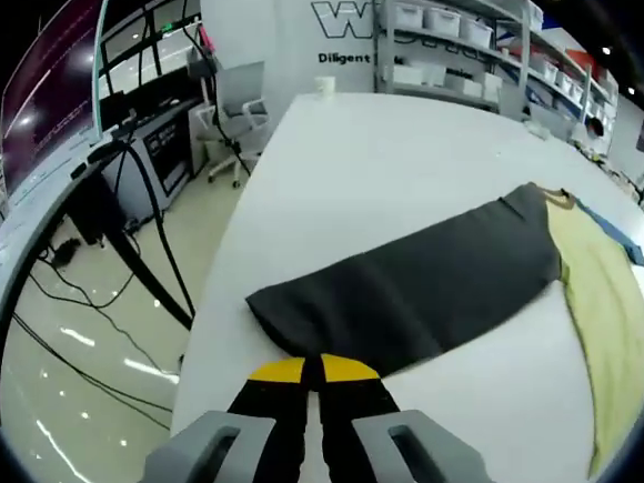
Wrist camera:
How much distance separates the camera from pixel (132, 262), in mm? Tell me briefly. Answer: The z-distance from the camera to pixel (132, 262) is 352 mm.
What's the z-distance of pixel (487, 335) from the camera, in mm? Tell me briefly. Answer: The z-distance from the camera to pixel (487, 335) is 140 mm.
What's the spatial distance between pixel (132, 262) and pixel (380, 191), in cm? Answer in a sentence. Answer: The segment joining pixel (132, 262) and pixel (380, 191) has a length of 45.9 cm.
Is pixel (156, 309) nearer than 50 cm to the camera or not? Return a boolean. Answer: False
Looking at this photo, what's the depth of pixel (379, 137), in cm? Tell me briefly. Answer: Measured from the camera, pixel (379, 137) is 42.2 cm away.
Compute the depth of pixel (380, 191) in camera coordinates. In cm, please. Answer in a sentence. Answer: Relative to the camera, pixel (380, 191) sits at a depth of 28.0 cm.
